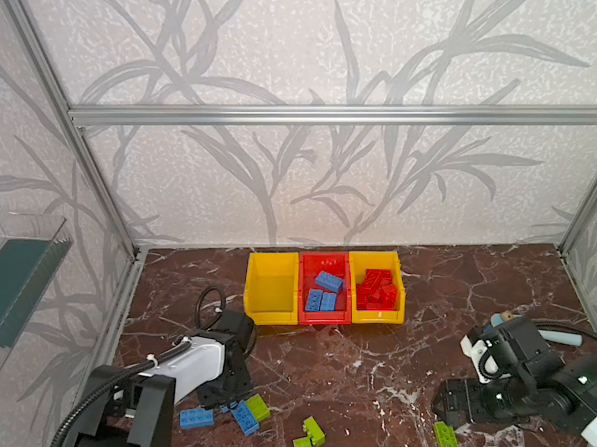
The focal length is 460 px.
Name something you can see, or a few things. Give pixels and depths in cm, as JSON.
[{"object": "green lego brick", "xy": [311, 428], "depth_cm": 88.7}]
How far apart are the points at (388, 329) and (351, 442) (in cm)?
28.2
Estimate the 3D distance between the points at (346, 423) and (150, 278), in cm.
62.5
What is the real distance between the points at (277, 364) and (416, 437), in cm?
33.0
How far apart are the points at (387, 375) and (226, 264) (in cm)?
52.0
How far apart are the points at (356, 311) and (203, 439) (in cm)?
41.9
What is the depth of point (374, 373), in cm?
99.5
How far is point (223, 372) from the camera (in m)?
0.700
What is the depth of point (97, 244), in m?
1.124
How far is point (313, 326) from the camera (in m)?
1.069
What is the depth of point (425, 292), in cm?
114.3
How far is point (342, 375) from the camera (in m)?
0.992
